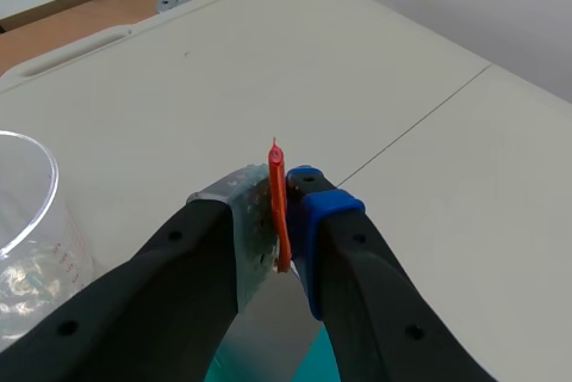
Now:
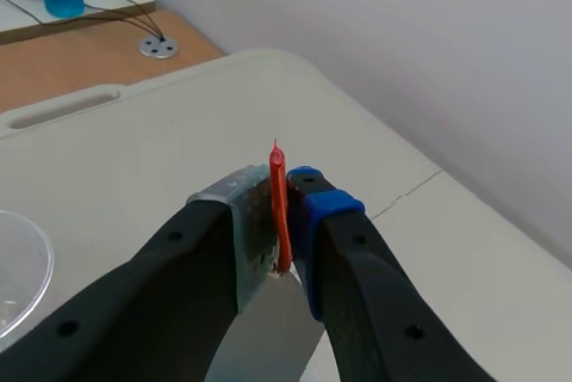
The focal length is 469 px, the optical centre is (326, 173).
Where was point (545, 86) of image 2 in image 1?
out of view
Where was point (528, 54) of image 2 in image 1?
out of view
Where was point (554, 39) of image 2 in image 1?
out of view
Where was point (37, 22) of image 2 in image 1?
out of view
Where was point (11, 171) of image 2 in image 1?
[26, 117]
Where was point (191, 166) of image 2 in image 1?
[212, 91]
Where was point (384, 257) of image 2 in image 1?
on the gripper
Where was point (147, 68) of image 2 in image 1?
hidden
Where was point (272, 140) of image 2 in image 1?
[297, 56]
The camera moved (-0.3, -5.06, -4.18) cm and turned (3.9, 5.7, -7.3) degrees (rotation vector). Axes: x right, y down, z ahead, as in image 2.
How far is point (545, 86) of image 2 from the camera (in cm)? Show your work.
In image 1: out of view, so can't triangulate
Estimated depth ≈ 53.1 cm
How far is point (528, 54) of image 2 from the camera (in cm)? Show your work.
In image 1: out of view, so can't triangulate
Estimated depth ≈ 52.9 cm
